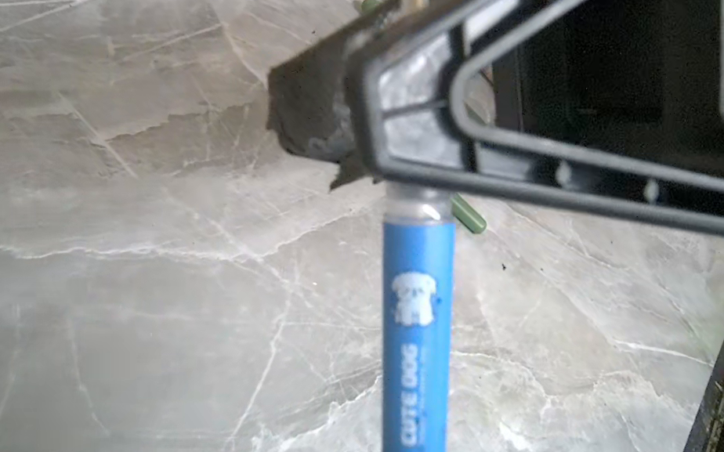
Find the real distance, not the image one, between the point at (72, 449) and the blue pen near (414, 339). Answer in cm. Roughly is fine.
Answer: About 17 cm.
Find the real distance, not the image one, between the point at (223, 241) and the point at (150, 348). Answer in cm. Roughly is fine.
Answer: About 6 cm.
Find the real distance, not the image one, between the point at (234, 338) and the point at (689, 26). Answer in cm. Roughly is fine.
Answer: About 20 cm.
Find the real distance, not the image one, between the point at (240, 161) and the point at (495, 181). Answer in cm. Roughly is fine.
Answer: About 22 cm.
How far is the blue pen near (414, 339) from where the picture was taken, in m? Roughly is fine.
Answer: About 0.08 m.
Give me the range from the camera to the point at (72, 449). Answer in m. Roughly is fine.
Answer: About 0.20 m.
